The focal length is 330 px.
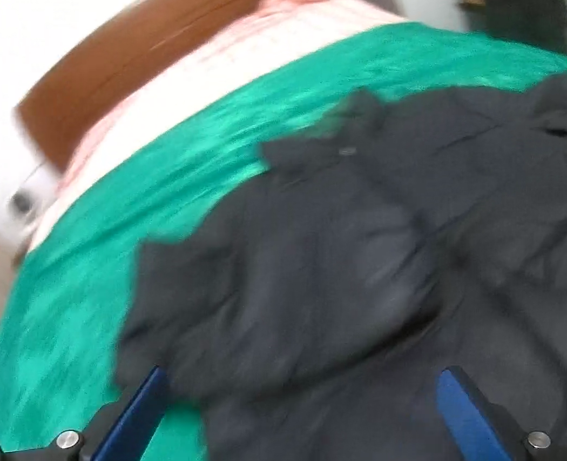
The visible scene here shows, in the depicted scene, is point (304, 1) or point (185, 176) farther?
point (304, 1)

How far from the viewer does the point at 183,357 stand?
0.948 feet

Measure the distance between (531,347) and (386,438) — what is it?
115 millimetres

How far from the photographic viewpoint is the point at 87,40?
1.53 metres

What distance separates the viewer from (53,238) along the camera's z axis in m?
0.88

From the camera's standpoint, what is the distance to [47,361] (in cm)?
47.6

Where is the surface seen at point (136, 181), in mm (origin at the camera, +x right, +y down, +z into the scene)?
(-372, -132, 785)

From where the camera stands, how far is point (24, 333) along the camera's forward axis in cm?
60.4

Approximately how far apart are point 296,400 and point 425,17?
209.5 centimetres

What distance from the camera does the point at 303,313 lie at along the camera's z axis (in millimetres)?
262

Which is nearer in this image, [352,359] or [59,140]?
[352,359]

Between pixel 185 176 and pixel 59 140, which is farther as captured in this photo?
pixel 59 140

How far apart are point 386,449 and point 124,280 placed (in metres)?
0.48

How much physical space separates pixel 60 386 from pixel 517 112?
0.79 m

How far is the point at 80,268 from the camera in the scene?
0.64 meters

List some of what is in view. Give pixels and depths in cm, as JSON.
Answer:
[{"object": "green velvety bed cover", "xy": [99, 295], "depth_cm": 52.5}, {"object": "dark puffy quilted jacket", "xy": [412, 295], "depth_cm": 22.9}]

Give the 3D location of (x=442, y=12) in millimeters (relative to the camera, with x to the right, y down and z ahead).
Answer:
(912, -1352, 1525)

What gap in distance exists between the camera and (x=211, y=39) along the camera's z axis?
1.72 meters
